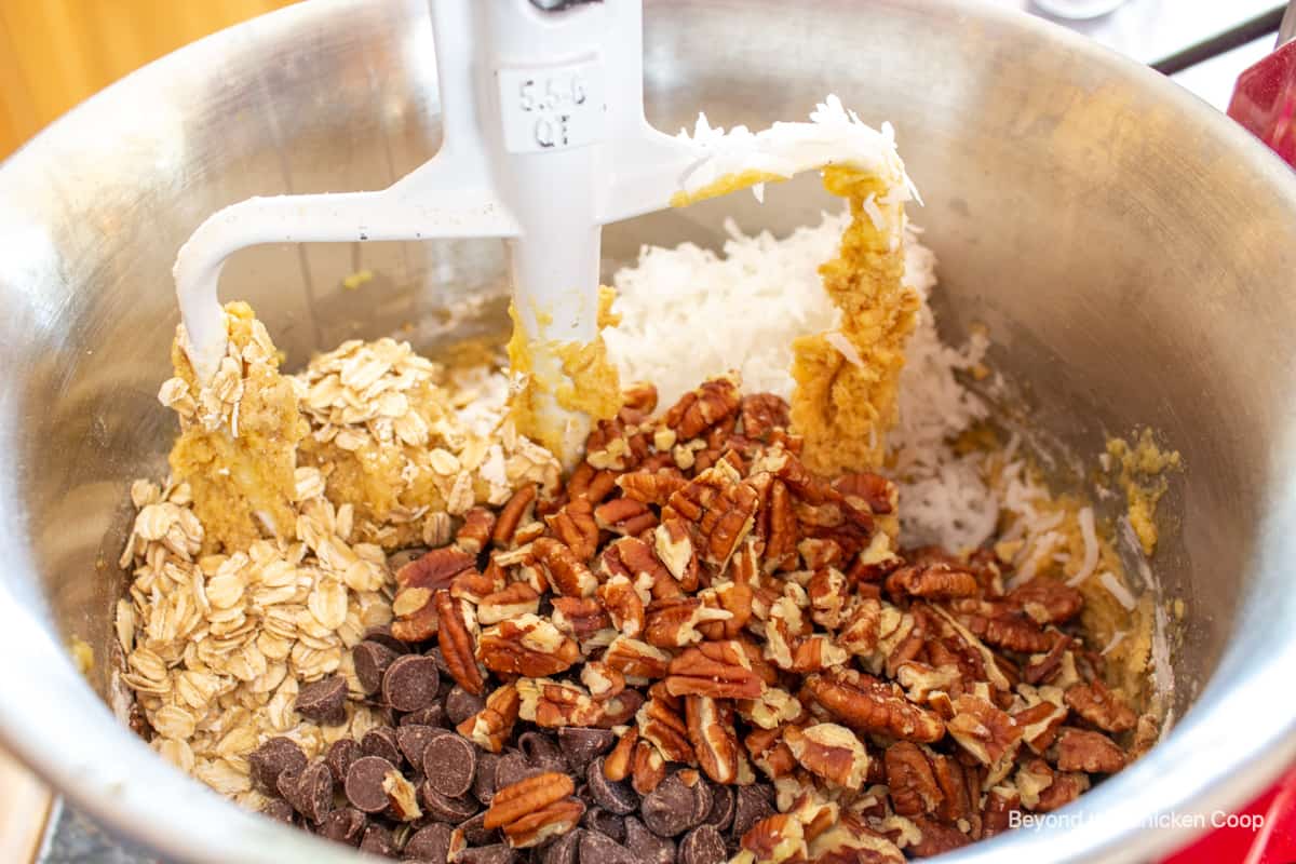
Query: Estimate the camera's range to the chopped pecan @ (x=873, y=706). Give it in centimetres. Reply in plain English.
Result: Looks like 30.8 cm.
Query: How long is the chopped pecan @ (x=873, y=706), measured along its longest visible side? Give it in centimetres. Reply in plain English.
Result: My estimate is 3.0 cm.
